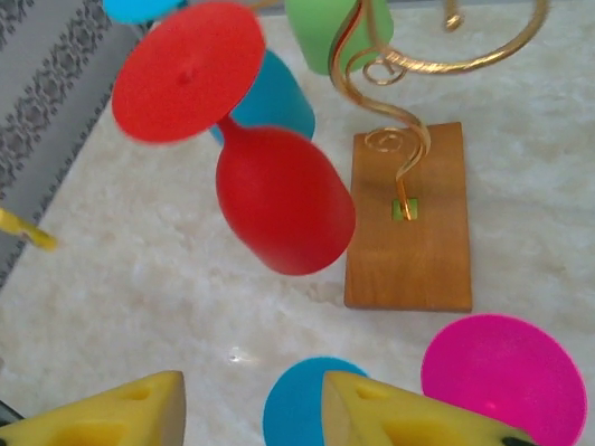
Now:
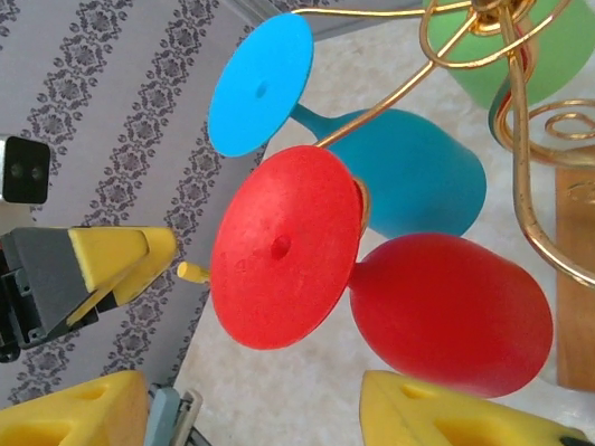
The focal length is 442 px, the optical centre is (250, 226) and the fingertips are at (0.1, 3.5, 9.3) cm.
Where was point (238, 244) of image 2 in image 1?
[148, 69]
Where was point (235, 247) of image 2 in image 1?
[144, 71]
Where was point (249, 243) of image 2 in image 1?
[159, 69]
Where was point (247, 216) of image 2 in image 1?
[159, 50]
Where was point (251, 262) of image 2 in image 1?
[159, 86]
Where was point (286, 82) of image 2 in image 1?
out of view
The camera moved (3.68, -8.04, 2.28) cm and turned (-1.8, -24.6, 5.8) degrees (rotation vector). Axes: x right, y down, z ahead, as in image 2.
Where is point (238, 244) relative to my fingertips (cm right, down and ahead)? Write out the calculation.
Match in image 1: (148, 69)
Lens distortion: small
Without the rotation = (148, 69) rotated by (1.8, 24.6, -5.8) degrees = (324, 57)
Parallax in y = 57 - 244 = -187 px
Pixels from centre = 57 - 226 = -169 px
Depth = (focal length · move down - pixels from centre · move ahead) / parallax = (442 · (-8.04) - (-169) · 2.28) / (-187) = (-3553.68 - (-385.32)) / (-187) = -3168.36 / (-187) = 16.9 cm
Right of the camera = (x - centre x) · depth / focal length = (238 - 250) · 16.9 / 442 = -0.5 cm
Down from the camera = (y - centre y) · depth / focal length = (244 - 226) · 16.9 / 442 = 0.7 cm
Offset = (right, down, depth) - fingertips = (-0.5, 0.7, 16.9) - (0.1, 3.5, 9.3) = (-0.6, -2.8, 7.6) cm
Would the fingertips close on that exact spot? no
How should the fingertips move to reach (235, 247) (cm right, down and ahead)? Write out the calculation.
Match in image 1: (144, 71)
Lens distortion: small
Without the rotation = (144, 71) rotated by (1.8, 24.6, -5.8) degrees = (320, 60)
Parallax in y = 60 - 247 = -187 px
Pixels from centre = 60 - 226 = -166 px
Depth = (focal length · move down - pixels from centre · move ahead) / parallax = (442 · (-8.04) - (-166) · 2.28) / (-187) = (-3553.68 - (-378.48)) / (-187) = -3175.2 / (-187) = 17.0 cm
Right of the camera = (x - centre x) · depth / focal length = (235 - 250) · 17.0 / 442 = -0.6 cm
Down from the camera = (y - centre y) · depth / focal length = (247 - 226) · 17.0 / 442 = 0.8 cm
Offset = (right, down, depth) - fingertips = (-0.6, 0.8, 17.0) - (0.1, 3.5, 9.3) = (-0.7, -2.7, 7.7) cm
Would the fingertips close on that exact spot? no
